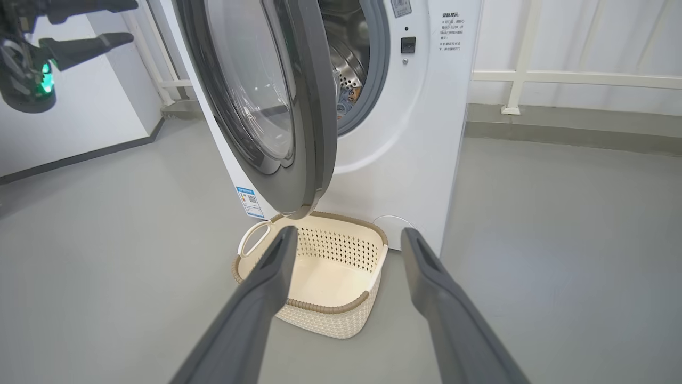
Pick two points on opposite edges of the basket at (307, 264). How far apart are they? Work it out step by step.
Real size: about 23.1 cm
Edges: (291, 323), (323, 212)
Size in pixels = sqrt((323 - 291)^2 + (323 - 212)^2) = 116 px
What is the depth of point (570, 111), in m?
1.054
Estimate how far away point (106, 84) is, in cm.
131.0
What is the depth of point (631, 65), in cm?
87.5
